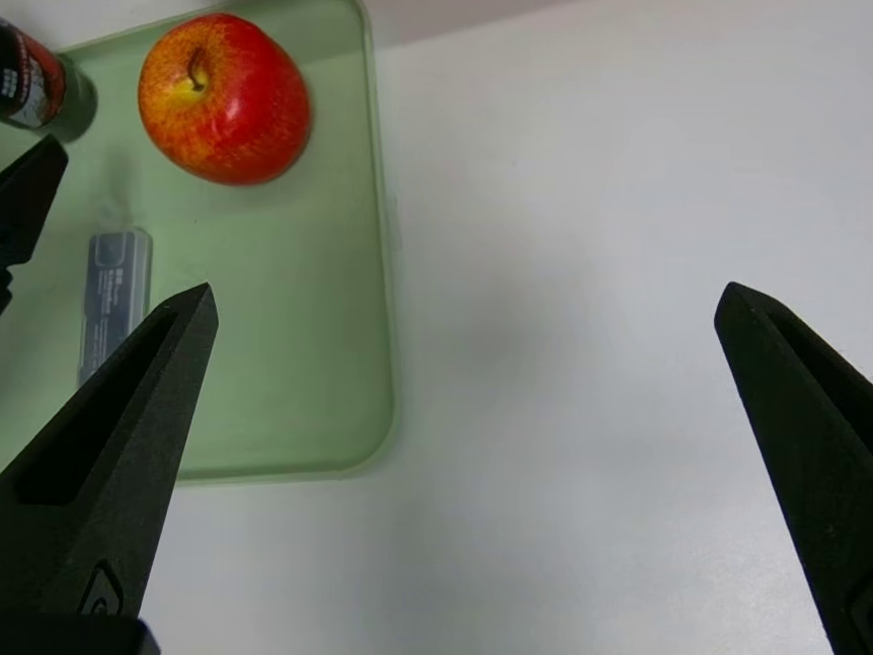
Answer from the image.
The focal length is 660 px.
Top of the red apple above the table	74 mm
